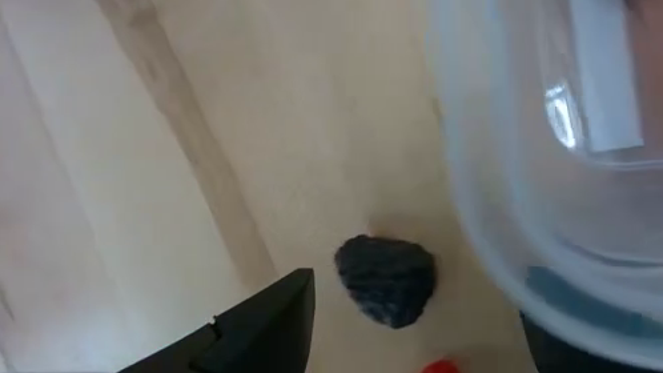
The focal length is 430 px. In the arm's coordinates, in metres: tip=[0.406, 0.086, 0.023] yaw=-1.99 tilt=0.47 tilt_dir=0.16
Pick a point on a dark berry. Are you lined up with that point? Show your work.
Dark berry: at (386, 279)
Going straight down, the gripper lands at: (421, 285)
Gap right in the image ≈ -0.008 m
Gap up in the image ≈ 0.002 m
Image right, in the arm's axes = (cos(yaw), sin(yaw)) = (cos(-1.99), sin(-1.99)) = (-0.407, -0.913)
Image up, in the arm's axes = (-sin(yaw), cos(yaw)) = (0.913, -0.407)
Move = gap right × image right + gap up × image up = -0.008 × (-0.407, -0.913) + 0.002 × (0.913, -0.407) = (0.005, 0.006) m
New position = tip + move = (0.406, 0.086) + (0.005, 0.006) = (0.411, 0.092) m
Distance to move = √(0.005² + 0.006²) = 0.008 m
Lined up (within 0.02 m)? 0.008 < 0.02, so yes
